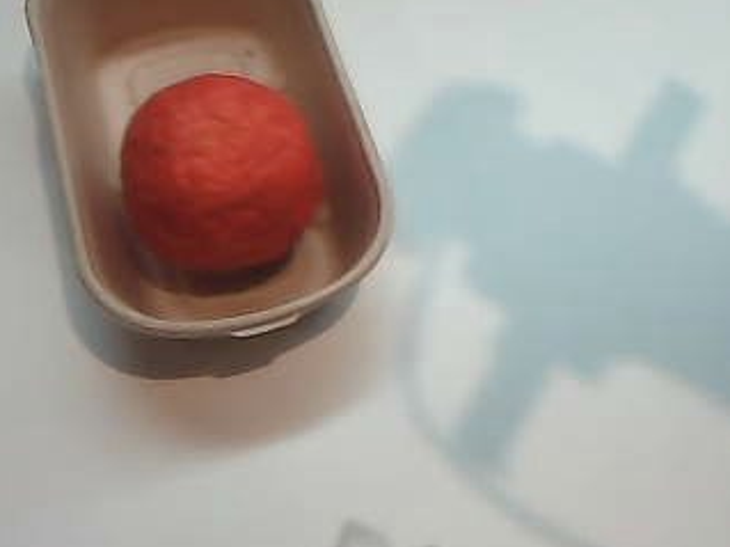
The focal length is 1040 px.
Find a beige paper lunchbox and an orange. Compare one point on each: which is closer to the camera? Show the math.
Beige paper lunchbox: at (145, 5), depth ≈ 45.8 cm
Orange: at (220, 165), depth ≈ 36.4 cm
Comparison: 36.4 < 45.8
Answer: orange
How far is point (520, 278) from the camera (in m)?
0.432
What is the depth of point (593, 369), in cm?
41.5
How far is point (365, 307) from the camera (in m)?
0.419
